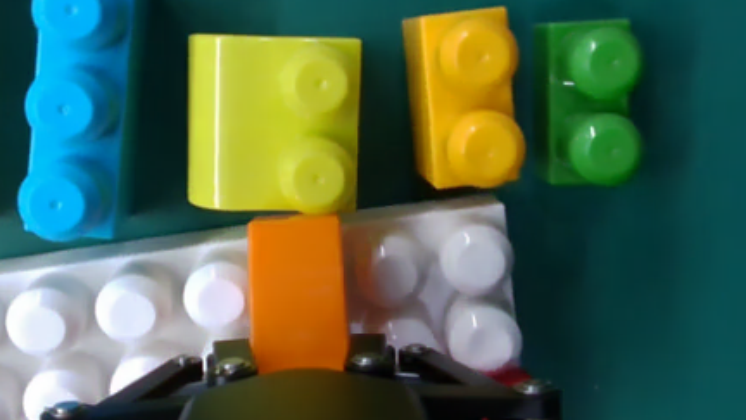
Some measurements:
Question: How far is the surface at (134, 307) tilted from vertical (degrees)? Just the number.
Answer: 82

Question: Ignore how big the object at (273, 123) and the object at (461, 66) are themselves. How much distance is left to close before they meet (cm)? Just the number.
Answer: 2

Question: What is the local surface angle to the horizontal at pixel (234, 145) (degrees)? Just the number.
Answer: 9

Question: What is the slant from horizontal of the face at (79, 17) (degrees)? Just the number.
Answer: 4

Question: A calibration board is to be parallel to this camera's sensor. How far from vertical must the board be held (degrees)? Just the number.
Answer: 76

